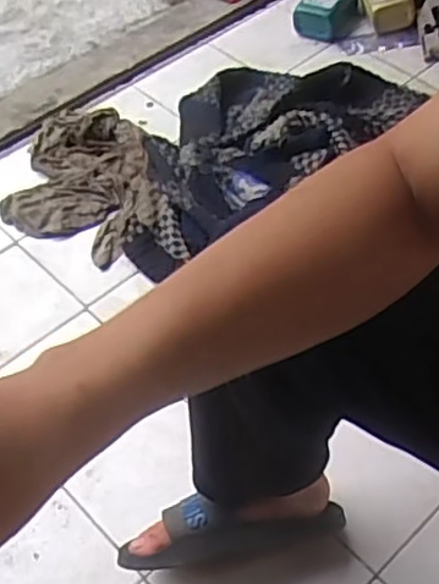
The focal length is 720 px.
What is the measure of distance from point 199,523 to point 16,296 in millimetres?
517

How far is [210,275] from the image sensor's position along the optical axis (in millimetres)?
343

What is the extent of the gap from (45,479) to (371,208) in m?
0.20

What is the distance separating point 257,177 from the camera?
44.63 inches

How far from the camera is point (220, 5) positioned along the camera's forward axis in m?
1.59

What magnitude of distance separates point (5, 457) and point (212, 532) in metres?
0.55

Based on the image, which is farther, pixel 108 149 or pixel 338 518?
pixel 108 149

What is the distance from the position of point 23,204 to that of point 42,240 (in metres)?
0.08

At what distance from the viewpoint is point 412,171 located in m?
0.37

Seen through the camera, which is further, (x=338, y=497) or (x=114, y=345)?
(x=338, y=497)

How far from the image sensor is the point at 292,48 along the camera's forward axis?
56.56 inches

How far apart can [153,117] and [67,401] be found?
3.696 ft

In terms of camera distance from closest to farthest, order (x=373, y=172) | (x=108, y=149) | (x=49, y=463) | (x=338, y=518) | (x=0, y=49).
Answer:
(x=49, y=463) → (x=373, y=172) → (x=338, y=518) → (x=108, y=149) → (x=0, y=49)

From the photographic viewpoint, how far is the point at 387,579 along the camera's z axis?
802 millimetres

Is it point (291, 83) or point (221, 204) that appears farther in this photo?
point (291, 83)

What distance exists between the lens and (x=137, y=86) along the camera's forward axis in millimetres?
1403

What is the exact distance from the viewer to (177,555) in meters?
0.76

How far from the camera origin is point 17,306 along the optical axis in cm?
113.0

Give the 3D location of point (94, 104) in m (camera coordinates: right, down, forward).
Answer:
(-0.218, -0.333, 1.362)

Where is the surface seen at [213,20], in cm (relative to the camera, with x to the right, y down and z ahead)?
(-0.6, -56.0, 156.1)

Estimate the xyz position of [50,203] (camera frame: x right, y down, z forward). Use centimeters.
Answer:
(-26.9, -14.0, 122.4)

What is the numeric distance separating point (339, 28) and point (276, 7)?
164mm

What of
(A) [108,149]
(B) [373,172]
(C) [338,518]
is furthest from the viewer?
(A) [108,149]
